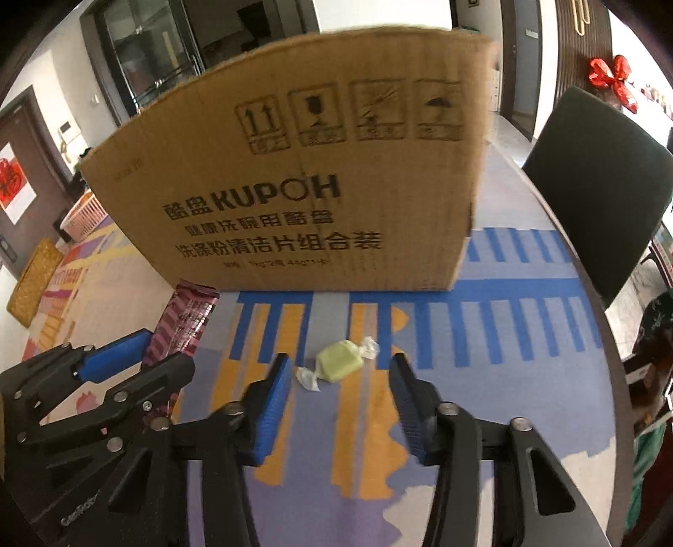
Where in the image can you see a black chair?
[597, 185]

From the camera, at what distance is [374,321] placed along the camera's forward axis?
0.165 meters

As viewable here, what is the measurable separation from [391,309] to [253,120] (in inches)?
5.31

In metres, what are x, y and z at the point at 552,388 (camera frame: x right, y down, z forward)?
(0.132, 0.061, 0.113)

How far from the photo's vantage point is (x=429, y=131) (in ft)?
0.250

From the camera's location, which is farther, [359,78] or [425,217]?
[425,217]

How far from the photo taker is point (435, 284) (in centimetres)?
15.7

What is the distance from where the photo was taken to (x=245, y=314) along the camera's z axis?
18.5 cm

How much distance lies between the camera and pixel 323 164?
0.309ft

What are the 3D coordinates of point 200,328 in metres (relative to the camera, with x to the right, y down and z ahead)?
(-0.077, 0.021, 0.127)

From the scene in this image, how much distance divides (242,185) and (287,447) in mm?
140

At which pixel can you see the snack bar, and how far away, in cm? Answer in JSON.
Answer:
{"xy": [189, 311], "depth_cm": 13.1}

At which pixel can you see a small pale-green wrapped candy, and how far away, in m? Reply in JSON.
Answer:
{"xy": [338, 360], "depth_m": 0.142}

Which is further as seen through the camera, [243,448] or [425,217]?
[425,217]

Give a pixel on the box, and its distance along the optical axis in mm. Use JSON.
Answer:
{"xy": [294, 189], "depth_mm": 107}

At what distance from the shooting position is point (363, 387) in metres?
0.141

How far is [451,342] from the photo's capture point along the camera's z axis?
0.481 ft

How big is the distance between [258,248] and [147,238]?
89 mm

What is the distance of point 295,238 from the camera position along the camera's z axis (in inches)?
5.31

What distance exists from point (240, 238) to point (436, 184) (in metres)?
0.107

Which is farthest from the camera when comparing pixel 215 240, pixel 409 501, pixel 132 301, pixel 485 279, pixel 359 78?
pixel 132 301

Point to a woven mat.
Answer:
(33, 286)
